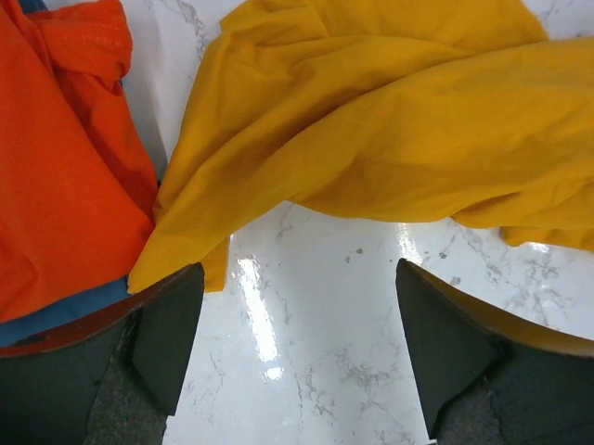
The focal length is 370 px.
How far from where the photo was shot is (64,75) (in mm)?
220

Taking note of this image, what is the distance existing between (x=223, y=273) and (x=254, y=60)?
0.159 m

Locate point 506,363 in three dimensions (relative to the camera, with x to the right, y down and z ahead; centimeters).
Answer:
(3.9, 2.7, 6.8)

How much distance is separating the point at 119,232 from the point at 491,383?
22.1cm

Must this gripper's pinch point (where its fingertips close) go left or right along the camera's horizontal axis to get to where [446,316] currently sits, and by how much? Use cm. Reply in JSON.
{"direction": "right", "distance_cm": 4.0}

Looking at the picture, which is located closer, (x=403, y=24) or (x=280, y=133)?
(x=280, y=133)

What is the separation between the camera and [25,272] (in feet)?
0.763

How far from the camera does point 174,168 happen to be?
9.94 inches

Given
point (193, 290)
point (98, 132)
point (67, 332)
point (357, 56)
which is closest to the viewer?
point (67, 332)

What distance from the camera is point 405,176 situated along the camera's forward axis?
0.270 meters

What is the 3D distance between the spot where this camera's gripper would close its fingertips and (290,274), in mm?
150

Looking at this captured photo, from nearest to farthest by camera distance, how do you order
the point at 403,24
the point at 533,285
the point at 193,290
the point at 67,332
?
1. the point at 67,332
2. the point at 193,290
3. the point at 403,24
4. the point at 533,285

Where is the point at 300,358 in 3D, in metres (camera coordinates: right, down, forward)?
(-0.002, 0.113, 0.305)

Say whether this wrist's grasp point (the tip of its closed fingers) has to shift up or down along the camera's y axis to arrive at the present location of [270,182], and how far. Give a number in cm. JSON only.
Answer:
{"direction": "up", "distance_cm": 4.6}

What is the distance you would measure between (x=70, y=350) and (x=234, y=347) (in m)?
0.251

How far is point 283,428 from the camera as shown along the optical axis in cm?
31.0

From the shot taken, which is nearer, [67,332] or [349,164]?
[67,332]

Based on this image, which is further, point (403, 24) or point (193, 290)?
point (403, 24)

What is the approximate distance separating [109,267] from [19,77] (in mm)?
120

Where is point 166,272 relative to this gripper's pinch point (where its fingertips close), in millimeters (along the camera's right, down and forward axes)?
(-85, 12, 82)

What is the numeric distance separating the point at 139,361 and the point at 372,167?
0.221 m

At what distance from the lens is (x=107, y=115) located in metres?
0.223

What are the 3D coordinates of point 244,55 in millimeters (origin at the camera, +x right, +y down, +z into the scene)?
(-40, -117, 250)

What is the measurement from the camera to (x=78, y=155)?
213mm

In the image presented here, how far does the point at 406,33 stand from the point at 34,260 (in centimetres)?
30.2

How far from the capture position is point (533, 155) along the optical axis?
10.22 inches

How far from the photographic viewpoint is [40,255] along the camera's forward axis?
0.222 meters
